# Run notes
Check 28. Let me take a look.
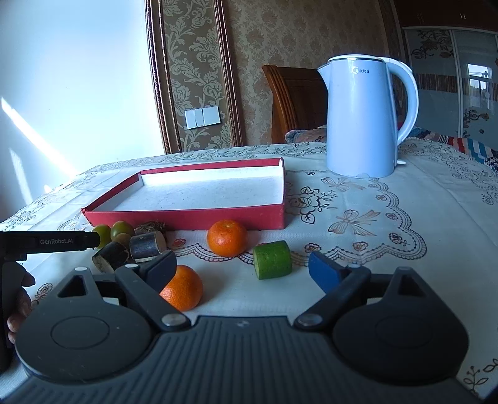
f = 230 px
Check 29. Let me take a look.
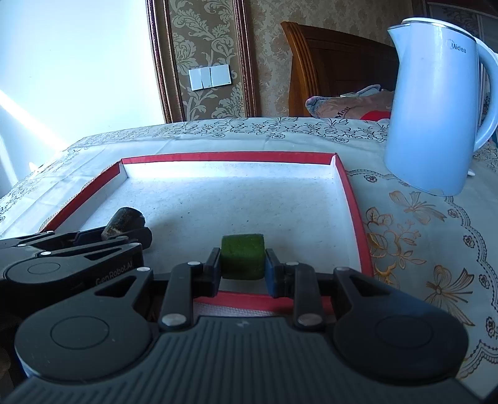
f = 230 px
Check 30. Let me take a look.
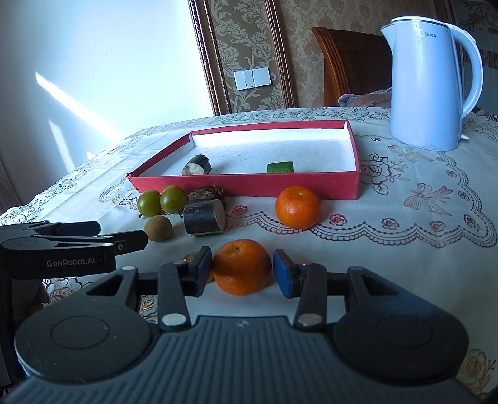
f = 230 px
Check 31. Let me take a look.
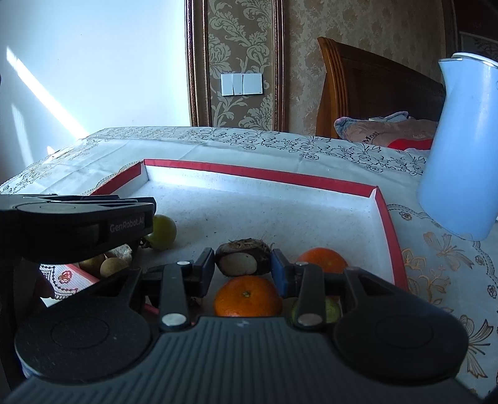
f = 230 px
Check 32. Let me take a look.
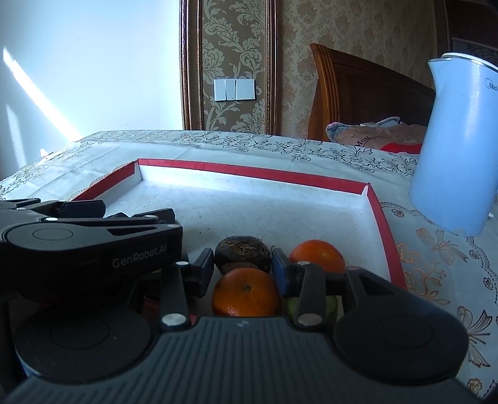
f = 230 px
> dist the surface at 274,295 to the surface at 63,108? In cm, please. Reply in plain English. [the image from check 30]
118.7 cm or so.
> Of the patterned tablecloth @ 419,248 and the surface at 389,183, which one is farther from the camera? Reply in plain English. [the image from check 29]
It would be the surface at 389,183.
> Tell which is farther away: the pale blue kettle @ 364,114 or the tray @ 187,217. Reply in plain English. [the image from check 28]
The pale blue kettle is the more distant one.
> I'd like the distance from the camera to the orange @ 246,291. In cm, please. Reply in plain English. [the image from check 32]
About 11.9 cm.
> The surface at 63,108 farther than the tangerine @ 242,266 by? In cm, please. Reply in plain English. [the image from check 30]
Estimated 67.0 cm.
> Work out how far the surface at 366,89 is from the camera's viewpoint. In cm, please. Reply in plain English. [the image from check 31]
Looks like 101.3 cm.
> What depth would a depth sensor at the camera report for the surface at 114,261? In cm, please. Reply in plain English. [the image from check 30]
It's about 13.4 cm away.
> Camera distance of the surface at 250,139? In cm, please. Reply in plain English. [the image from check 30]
Close to 42.8 cm.
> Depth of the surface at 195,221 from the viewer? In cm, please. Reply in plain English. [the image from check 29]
About 23.6 cm from the camera.
